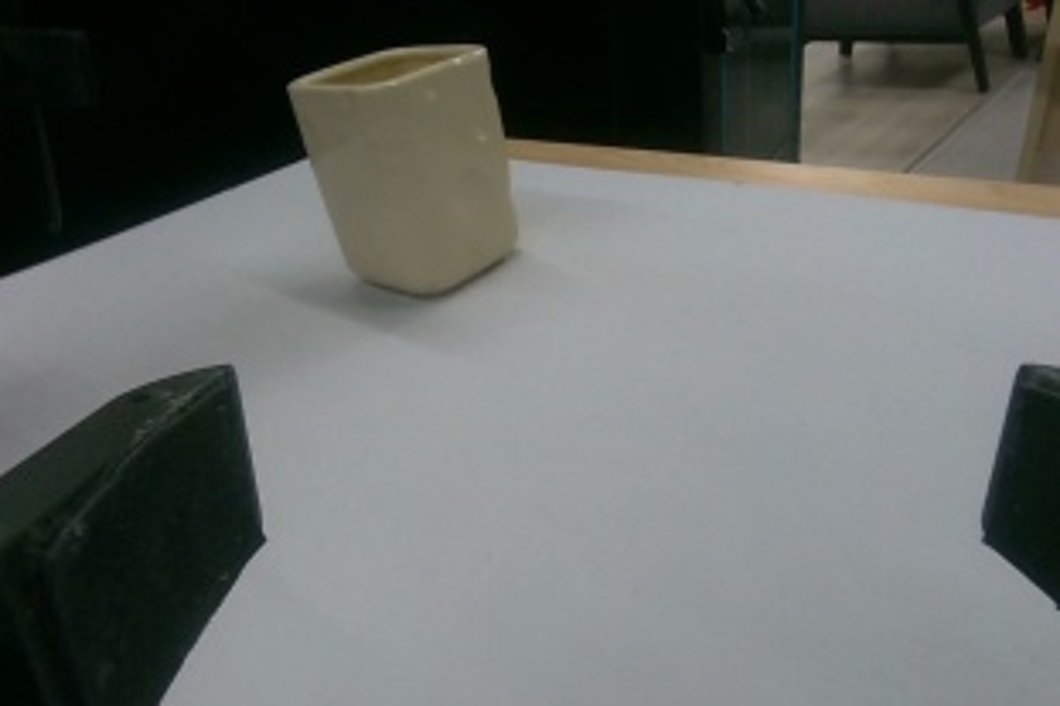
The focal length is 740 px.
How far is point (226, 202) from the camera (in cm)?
59.3
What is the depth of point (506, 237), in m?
0.407
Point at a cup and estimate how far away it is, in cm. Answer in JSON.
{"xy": [397, 110], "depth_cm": 33.3}
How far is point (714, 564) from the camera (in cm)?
21.9
